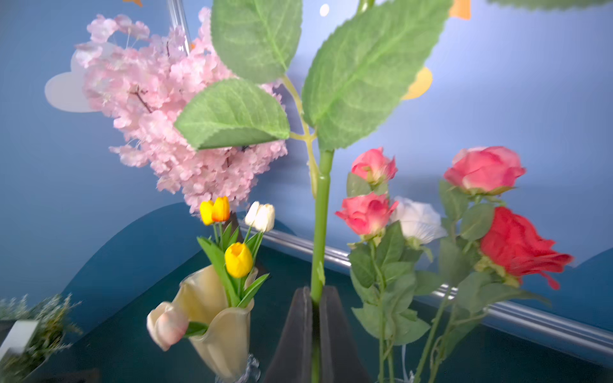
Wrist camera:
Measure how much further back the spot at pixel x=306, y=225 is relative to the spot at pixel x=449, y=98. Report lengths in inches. 12.0 inches
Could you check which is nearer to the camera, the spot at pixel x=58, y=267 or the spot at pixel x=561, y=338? The spot at pixel x=561, y=338
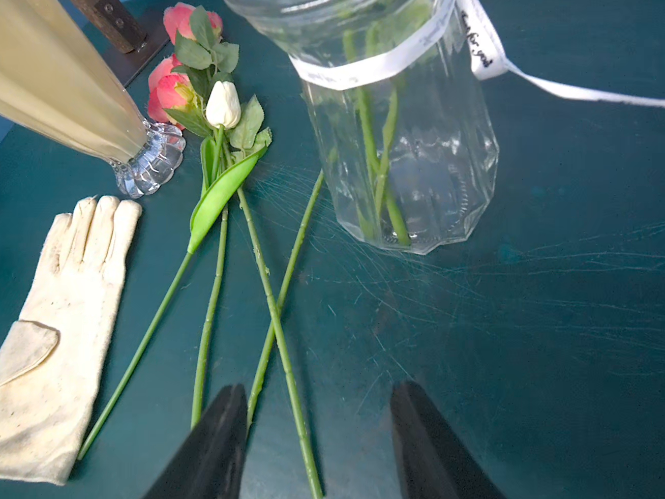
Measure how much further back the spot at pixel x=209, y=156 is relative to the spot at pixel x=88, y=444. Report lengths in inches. 2.4 inches
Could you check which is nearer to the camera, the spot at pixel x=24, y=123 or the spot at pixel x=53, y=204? The spot at pixel x=24, y=123
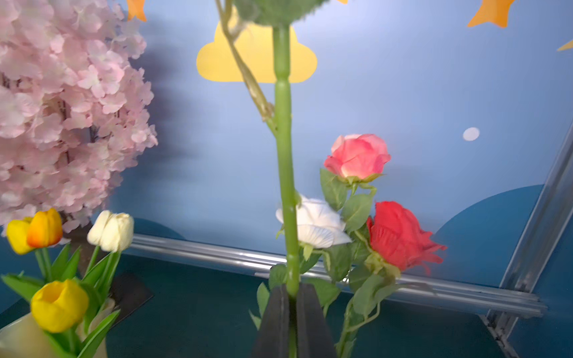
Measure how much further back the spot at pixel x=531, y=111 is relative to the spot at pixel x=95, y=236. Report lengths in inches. 3.8 inches
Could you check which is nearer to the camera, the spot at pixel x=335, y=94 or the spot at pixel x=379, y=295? The spot at pixel x=379, y=295
